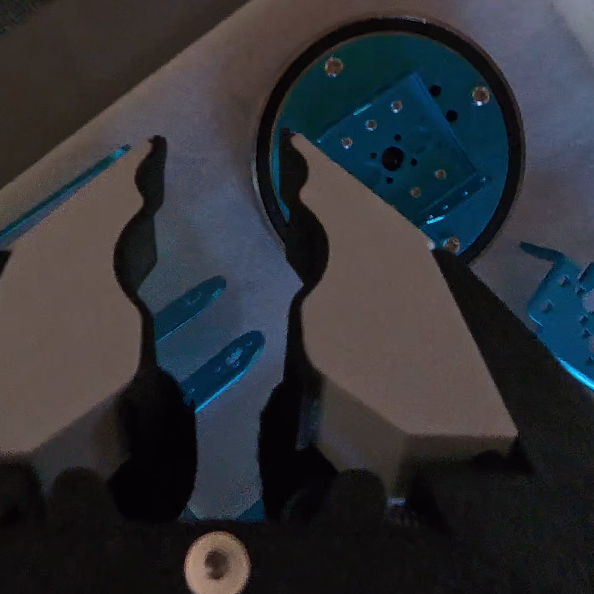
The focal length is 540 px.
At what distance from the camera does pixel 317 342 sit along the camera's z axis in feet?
0.265

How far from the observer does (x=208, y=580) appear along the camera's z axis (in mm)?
56

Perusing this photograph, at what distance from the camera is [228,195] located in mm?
189

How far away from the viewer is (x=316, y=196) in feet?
0.353

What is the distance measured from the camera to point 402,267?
0.094 m

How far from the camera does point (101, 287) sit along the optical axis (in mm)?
84

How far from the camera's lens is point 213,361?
19.8cm

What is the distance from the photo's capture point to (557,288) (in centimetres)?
19.5
